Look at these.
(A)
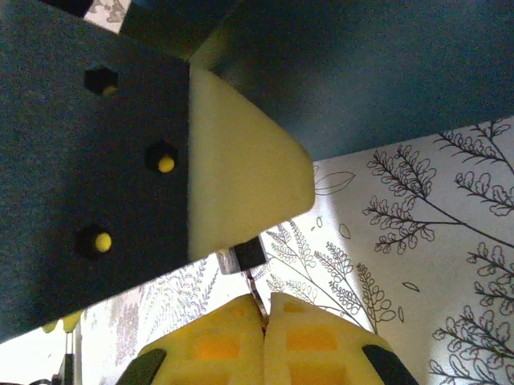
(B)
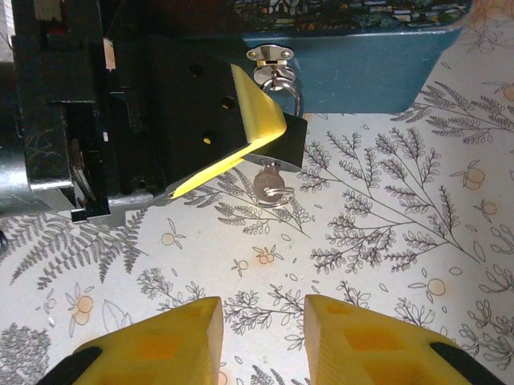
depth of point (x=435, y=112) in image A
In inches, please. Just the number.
3.3
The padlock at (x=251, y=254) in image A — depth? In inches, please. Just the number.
3.1
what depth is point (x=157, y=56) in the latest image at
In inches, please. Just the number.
4.6
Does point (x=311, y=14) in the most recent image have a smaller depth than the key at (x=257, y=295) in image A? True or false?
false
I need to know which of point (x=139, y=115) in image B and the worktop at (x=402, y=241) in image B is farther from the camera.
worktop at (x=402, y=241) in image B
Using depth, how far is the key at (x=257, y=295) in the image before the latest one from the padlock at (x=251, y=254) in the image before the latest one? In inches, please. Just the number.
0.7
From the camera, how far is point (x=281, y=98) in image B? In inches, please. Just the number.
7.1
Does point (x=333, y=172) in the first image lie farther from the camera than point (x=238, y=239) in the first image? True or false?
true
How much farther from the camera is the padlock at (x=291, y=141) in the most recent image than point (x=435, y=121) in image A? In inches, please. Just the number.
2.8
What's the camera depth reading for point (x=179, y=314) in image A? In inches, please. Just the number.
7.8
